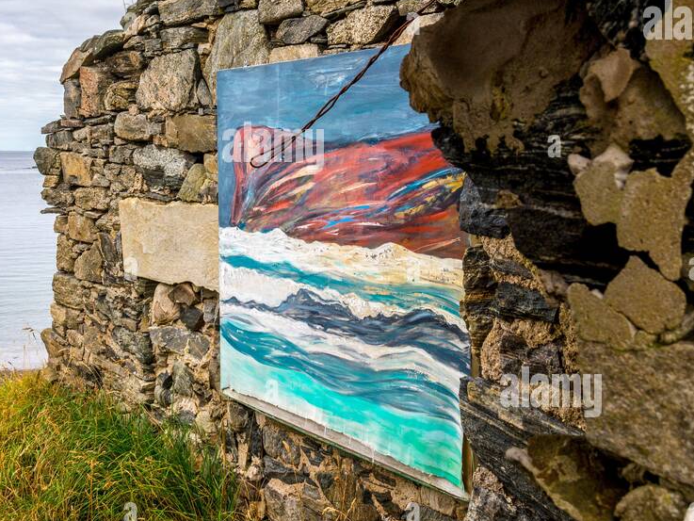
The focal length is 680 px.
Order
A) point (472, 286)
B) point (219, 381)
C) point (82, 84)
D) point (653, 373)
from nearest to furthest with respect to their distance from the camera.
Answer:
point (653, 373) → point (472, 286) → point (219, 381) → point (82, 84)

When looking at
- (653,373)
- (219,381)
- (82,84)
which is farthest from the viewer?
(82,84)

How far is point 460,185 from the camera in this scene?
8.03 feet

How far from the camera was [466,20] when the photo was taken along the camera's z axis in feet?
5.26

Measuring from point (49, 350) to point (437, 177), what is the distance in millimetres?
3914

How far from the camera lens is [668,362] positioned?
45.3 inches

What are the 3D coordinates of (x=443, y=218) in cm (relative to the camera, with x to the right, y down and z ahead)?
(34, -16, 251)

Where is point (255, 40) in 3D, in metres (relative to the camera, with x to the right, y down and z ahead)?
(-0.45, -1.09, 3.24)

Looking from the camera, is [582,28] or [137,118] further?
[137,118]

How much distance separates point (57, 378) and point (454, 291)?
3710mm

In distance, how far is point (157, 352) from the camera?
4.14 metres

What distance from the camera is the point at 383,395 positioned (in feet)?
9.24

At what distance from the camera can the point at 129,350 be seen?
14.1ft

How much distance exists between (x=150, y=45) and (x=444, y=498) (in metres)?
2.92

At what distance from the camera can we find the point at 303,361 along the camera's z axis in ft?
10.3

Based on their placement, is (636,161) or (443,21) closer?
(636,161)

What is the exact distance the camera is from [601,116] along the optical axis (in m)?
1.25

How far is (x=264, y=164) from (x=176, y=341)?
1343 millimetres

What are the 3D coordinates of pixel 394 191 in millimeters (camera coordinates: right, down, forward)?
(177, -271, 2658)

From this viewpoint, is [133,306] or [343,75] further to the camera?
[133,306]

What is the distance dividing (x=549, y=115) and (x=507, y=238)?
3.08ft

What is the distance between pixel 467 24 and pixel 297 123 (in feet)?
4.93

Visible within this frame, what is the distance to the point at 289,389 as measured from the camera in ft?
10.6
